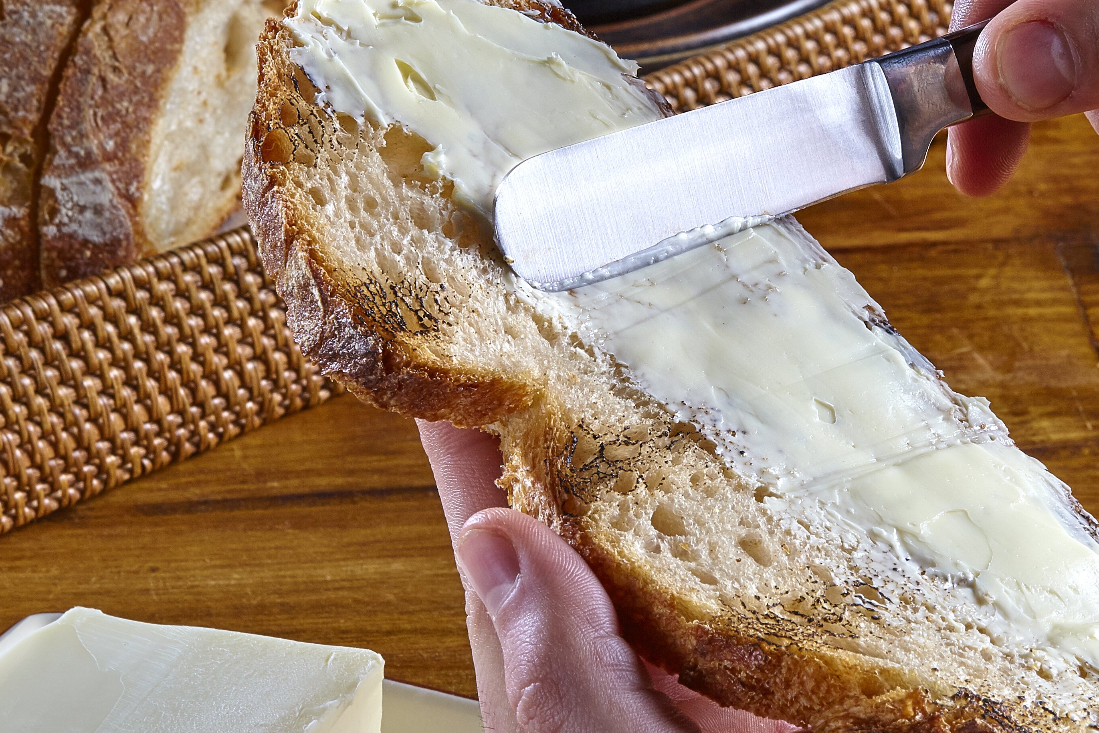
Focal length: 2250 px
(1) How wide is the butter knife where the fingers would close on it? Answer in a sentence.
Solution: I'd estimate 0.8 in.
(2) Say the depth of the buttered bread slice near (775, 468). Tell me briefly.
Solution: Close to 13.5 in.
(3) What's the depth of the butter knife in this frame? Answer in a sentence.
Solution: It's about 14.2 in away.
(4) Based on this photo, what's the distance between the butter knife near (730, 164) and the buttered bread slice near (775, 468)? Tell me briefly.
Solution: approx 2.1 in
